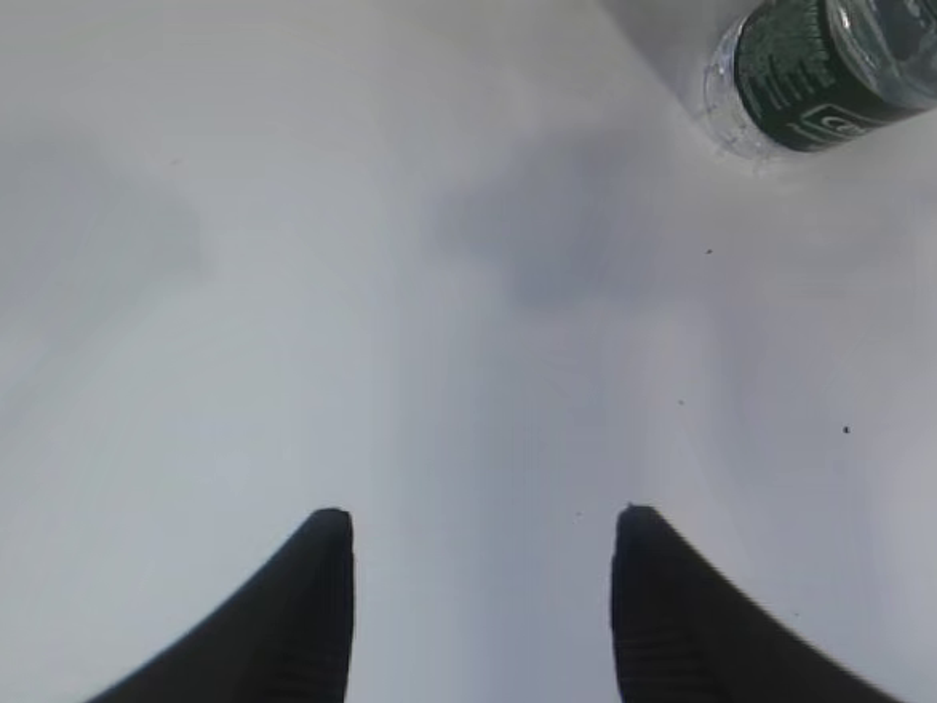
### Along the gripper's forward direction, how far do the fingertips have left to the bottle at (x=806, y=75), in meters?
0.164 meters.

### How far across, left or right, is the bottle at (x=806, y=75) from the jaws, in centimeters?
Right 10.2 centimeters.

